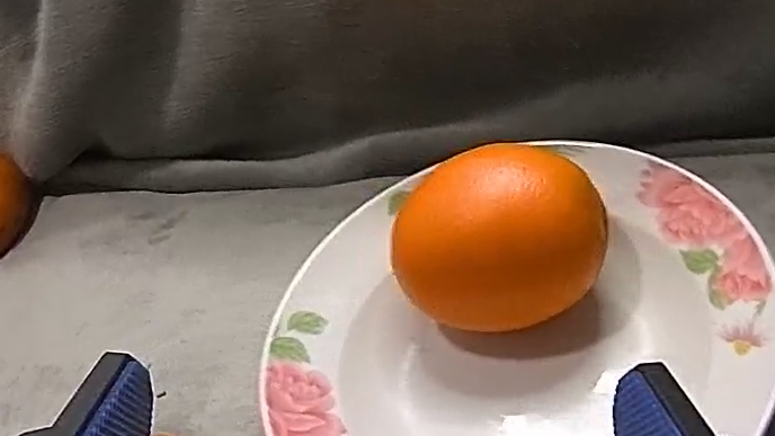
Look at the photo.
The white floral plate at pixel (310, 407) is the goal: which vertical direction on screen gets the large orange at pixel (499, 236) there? down
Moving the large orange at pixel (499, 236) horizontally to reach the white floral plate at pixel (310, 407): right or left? left
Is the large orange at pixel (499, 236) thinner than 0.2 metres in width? yes
